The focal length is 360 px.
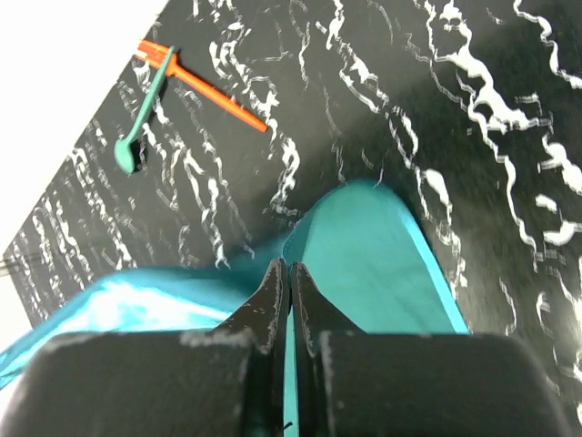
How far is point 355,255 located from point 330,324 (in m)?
0.21

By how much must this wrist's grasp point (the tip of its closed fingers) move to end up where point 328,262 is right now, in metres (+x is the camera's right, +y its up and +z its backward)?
(0.030, -0.014, -0.148)

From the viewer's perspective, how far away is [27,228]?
2.304 feet

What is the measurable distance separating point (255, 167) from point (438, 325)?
20.7 centimetres

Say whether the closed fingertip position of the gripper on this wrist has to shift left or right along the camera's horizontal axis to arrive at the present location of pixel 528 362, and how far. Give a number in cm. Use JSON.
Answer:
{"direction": "right", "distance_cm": 2.4}

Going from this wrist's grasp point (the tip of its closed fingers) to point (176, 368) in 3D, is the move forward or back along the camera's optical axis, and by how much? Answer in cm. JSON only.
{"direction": "back", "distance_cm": 11.7}

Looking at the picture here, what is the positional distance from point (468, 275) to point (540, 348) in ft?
0.21

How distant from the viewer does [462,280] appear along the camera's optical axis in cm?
25.3

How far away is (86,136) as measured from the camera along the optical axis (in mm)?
498

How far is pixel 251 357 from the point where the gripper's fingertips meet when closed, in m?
0.11

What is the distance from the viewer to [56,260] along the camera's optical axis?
25.81 inches

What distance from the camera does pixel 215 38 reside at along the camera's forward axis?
1.086 ft

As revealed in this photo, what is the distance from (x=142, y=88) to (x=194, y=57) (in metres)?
0.09

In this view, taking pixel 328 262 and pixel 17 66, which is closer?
pixel 328 262

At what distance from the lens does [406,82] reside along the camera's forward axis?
0.804 ft

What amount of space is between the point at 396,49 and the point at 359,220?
0.413 feet

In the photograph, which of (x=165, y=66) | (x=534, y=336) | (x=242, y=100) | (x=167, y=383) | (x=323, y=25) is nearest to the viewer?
(x=167, y=383)

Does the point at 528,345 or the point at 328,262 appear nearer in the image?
the point at 528,345

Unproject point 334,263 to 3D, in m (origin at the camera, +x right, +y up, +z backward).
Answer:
(0.033, -0.034, -0.297)

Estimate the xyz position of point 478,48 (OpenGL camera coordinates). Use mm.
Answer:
(113, 107, -217)

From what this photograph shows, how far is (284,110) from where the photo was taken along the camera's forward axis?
306 mm

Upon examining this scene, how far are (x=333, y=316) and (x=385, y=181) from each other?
198mm

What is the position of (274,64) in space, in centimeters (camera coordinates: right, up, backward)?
(-1.7, 13.4, -30.2)

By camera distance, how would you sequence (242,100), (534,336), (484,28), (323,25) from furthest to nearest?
(242,100)
(323,25)
(534,336)
(484,28)

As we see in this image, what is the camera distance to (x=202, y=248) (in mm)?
407

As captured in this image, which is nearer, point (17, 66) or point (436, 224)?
point (436, 224)

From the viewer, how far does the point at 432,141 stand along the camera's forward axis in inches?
9.62
